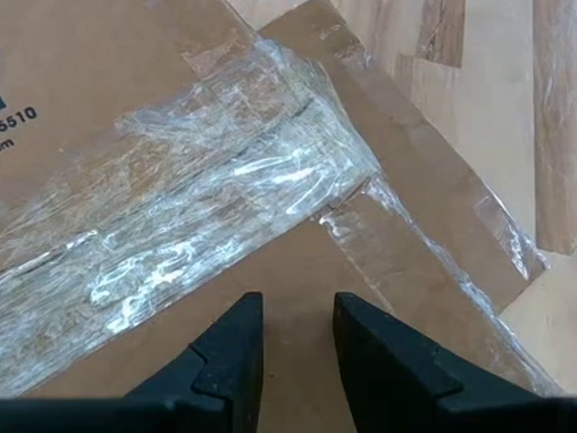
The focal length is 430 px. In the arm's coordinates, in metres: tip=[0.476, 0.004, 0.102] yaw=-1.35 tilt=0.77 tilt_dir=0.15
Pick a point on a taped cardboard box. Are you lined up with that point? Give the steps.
Taped cardboard box: at (36, 171)
Where the gripper would land if it went straight down: (304, 315)
Error right in the image ≈ -0.072 m
Error up in the image ≈ 0.036 m
Image right, in the arm's axes = (cos(yaw), sin(yaw)) = (cos(-1.35), sin(-1.35)) = (0.219, -0.976)
Image up, in the arm's axes = (-sin(yaw), cos(yaw)) = (0.976, 0.219)
Move = error right × image right + error up × image up = -0.072 × (0.219, -0.976) + 0.036 × (0.976, 0.219) = (0.019, 0.078) m
Goal = tip + move = (0.476, 0.004) + (0.019, 0.078) = (0.495, 0.082) m
Distance to move = √(0.019² + 0.078²) = 0.080 m
Lined up (within 0.02 m)? 0.080 ≥ 0.02, so no
